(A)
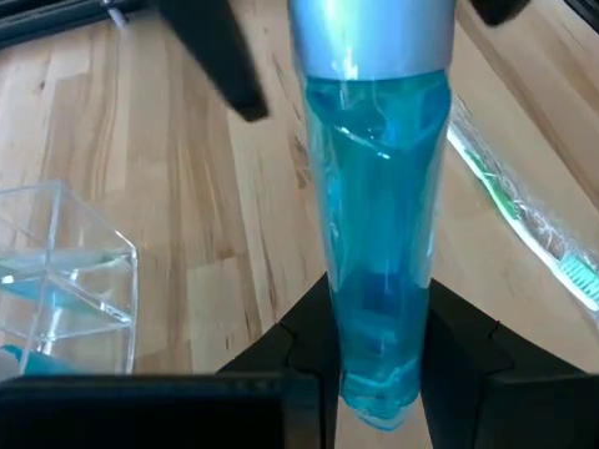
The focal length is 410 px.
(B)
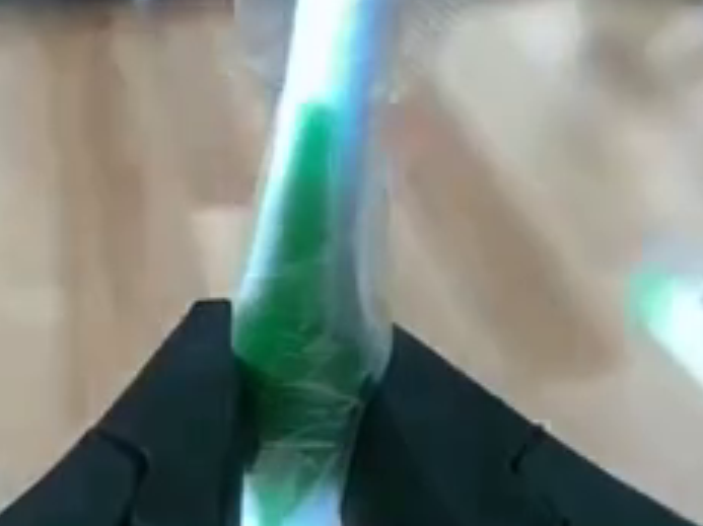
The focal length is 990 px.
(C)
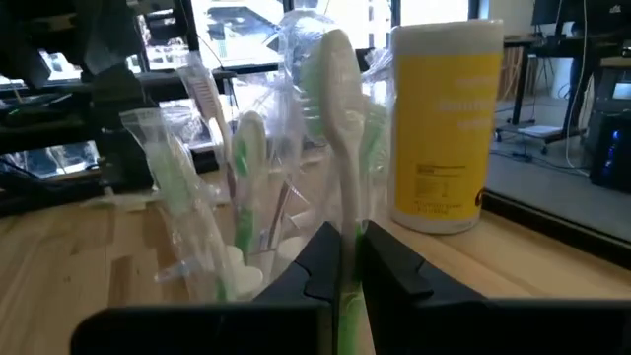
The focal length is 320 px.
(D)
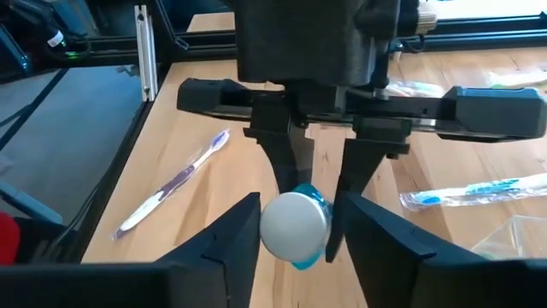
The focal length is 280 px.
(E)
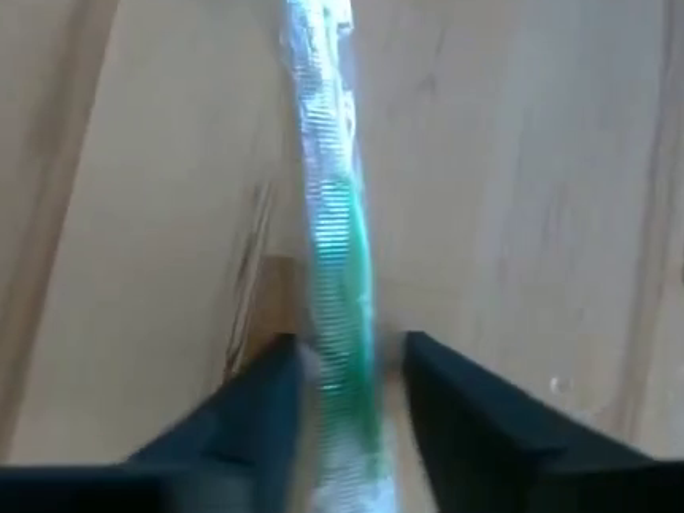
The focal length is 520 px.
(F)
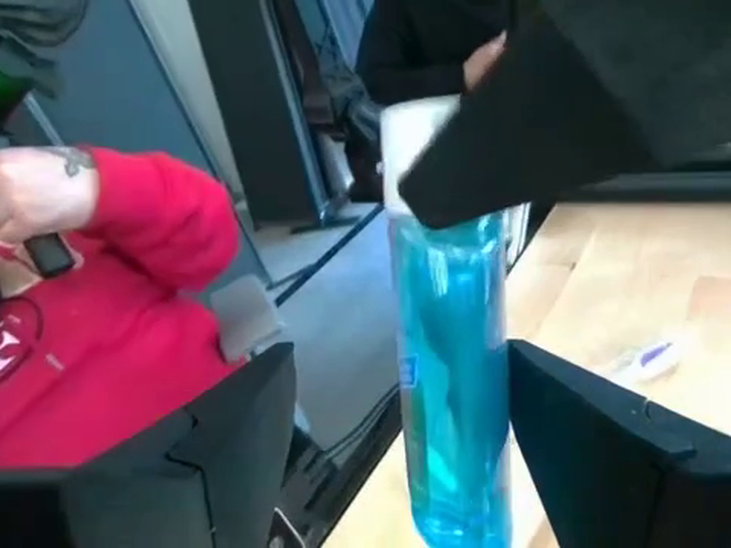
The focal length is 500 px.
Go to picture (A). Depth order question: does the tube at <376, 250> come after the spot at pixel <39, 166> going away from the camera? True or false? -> False
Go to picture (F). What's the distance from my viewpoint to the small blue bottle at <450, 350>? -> Somewhere near 0.083 meters.
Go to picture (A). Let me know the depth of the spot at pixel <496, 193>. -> Its depth is about 0.259 meters.
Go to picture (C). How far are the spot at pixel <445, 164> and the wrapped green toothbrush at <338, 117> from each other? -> Best guess: 0.248 meters.
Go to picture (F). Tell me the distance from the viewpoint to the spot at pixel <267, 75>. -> Depth: 2.478 meters.
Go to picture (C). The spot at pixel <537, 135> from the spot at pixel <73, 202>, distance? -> 3.414 meters
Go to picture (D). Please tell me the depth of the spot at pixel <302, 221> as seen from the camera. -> 0.087 meters.
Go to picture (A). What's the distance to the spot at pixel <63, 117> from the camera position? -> It's about 0.403 meters away.
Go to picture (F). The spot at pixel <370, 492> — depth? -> 0.294 meters, roughly.
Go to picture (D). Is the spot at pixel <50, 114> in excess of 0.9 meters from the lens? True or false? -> True
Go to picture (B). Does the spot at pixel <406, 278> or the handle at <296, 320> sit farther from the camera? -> The spot at pixel <406, 278> is the farther one.
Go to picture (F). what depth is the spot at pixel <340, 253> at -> 2.364 meters, roughly.
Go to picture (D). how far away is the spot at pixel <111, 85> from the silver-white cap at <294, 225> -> The distance is about 2.091 meters.
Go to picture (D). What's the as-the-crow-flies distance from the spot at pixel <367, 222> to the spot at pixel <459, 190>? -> Somewhere around 0.290 meters.
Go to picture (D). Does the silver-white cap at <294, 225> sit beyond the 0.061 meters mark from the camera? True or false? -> True
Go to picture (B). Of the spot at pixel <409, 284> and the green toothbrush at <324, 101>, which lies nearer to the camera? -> The green toothbrush at <324, 101>.
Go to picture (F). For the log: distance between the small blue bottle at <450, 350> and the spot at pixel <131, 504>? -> Around 0.053 meters.
